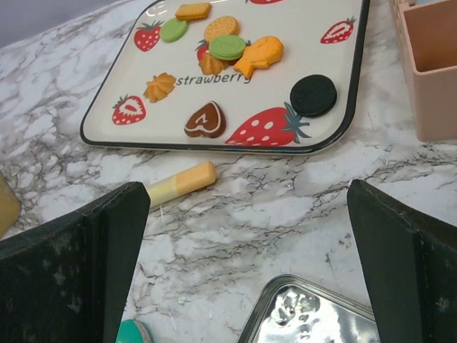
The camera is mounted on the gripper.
<question>If a cord tied at the lens exactly reached the orange flower @ (x=159, y=87), would it be too short for the silver tin lid?</question>
<answer>No.</answer>
<question>A robot reported the silver tin lid as the less distant object compared with the orange flower @ (x=159, y=87). Was that report accurate?</question>
<answer>Yes.</answer>
<question>Knock the teal block @ (x=133, y=341) into the silver tin lid: which way does the silver tin lid go on camera, left or right?</question>
<answer>Right.</answer>
<question>If you push the silver tin lid sideways from its left side, as seen from the camera, does it move away from the gripper or toward the gripper?</question>
<answer>Away from the gripper.</answer>
<question>Reading the picture as a north-up map, is the teal block @ (x=133, y=341) further south than the brown heart?</question>
<answer>Yes.</answer>
<question>If the gripper's shell got scuffed by the teal block @ (x=133, y=341), which side, right or left in the camera's view, would the scuff least likely be on?</question>
<answer>Right.</answer>
